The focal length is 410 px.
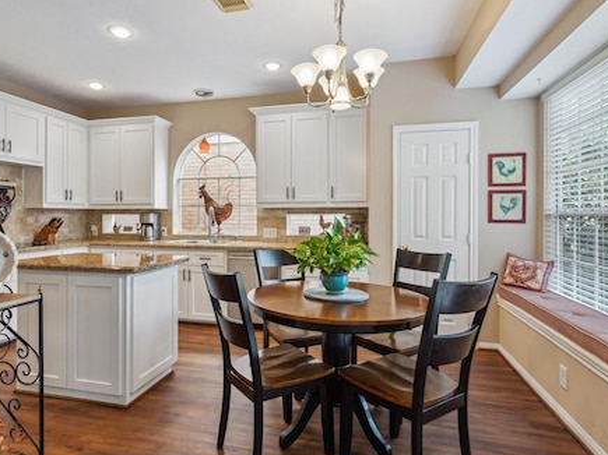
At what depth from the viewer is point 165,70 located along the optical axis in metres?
3.93

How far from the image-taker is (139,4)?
266 centimetres

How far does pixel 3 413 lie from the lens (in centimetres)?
241

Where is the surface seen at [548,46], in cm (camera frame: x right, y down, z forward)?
(160, -121, 280)

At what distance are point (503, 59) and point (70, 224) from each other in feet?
16.8

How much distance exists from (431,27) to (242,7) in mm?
1494

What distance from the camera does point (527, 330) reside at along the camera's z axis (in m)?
3.22

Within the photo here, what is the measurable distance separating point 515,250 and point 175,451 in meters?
3.24

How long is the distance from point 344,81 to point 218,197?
10.2ft

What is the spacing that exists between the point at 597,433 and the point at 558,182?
198 cm

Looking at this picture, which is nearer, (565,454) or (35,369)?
(565,454)

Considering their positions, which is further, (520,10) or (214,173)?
(214,173)

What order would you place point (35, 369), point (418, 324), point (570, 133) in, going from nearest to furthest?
point (418, 324) < point (35, 369) < point (570, 133)

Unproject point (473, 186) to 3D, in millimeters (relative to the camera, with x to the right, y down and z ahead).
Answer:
(1530, -388, 3887)

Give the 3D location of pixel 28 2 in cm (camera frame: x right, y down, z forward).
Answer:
(-188, -154, 255)

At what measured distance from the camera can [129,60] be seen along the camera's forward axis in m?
3.64

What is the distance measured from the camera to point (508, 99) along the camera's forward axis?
3823 millimetres

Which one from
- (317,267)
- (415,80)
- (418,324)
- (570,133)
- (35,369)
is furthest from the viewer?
(415,80)

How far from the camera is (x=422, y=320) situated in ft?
6.36

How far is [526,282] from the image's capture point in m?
3.65

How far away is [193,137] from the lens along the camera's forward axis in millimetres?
5080

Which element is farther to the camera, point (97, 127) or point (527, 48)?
point (97, 127)

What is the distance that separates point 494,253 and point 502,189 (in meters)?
0.59
